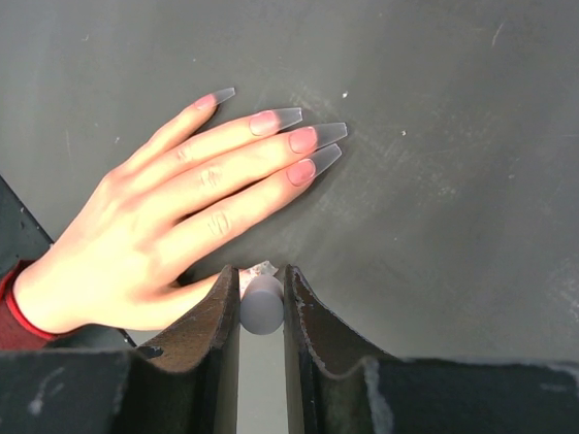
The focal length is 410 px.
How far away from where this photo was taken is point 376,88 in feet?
0.509

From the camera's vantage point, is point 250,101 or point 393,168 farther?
point 250,101

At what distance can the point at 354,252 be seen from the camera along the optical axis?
167 millimetres

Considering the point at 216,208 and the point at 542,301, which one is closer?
the point at 542,301

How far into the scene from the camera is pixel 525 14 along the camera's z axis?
0.129 metres

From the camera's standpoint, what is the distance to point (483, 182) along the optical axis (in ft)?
0.460

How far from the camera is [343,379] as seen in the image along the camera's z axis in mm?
41

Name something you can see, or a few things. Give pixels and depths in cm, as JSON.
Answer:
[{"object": "white round brush handle", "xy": [261, 306], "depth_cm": 13.5}]

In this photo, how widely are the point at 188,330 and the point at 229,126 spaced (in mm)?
111

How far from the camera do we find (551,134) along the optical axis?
129 millimetres

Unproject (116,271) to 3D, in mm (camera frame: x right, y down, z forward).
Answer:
(-84, 26, 192)

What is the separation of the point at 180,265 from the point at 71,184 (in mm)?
129

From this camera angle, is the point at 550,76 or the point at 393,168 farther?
the point at 393,168

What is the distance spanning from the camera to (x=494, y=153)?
13.8cm

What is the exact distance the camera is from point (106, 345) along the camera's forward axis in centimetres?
26.0

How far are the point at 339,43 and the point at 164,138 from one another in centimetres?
9.2

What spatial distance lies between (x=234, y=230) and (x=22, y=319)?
5.85 inches

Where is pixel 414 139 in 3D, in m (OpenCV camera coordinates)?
(0.046, -0.028, 0.150)
